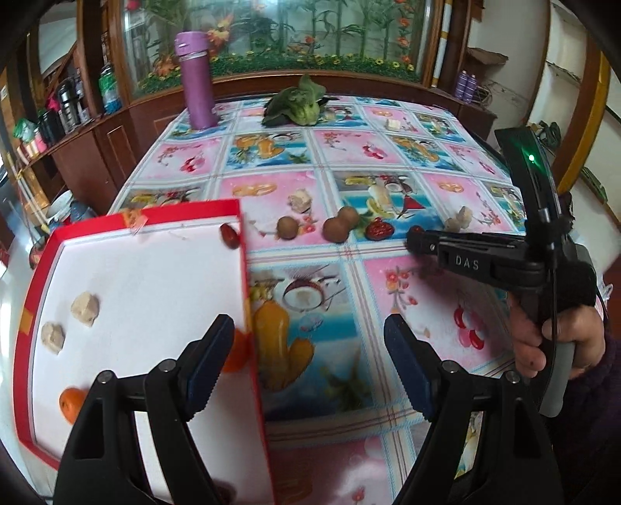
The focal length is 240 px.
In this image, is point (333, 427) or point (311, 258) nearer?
point (333, 427)

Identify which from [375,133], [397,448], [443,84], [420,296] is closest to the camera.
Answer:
[397,448]

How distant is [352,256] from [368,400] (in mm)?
129

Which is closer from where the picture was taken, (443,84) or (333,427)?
(333,427)

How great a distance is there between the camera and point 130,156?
1052mm

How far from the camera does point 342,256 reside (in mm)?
223

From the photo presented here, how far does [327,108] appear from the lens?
482 millimetres

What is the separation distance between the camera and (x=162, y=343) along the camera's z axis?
15.1 cm

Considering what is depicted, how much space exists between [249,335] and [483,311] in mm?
216

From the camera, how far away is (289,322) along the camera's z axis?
180 mm

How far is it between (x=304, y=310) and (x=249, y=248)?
8.3cm

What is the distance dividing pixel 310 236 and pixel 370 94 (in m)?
1.308

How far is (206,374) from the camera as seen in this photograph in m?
0.077

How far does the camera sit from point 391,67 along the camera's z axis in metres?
1.042

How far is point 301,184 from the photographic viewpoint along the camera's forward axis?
0.945ft

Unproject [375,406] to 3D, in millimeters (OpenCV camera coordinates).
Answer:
(47, 106, 139)

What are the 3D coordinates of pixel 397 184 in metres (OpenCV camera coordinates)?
(0.123, -0.098, 0.302)
